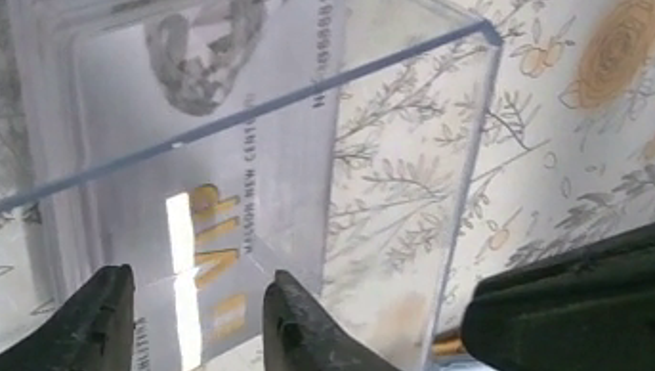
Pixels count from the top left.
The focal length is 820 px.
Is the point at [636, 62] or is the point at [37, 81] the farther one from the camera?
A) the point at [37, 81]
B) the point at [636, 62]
B
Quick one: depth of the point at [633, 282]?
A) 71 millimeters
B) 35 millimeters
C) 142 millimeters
C
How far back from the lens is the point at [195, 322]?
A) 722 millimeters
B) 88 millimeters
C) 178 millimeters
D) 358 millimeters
C
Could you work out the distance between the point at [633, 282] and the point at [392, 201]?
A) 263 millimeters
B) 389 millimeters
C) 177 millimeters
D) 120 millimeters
D
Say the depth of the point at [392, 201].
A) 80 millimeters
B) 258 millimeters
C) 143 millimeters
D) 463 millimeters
B
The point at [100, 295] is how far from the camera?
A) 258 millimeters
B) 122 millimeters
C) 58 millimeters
B
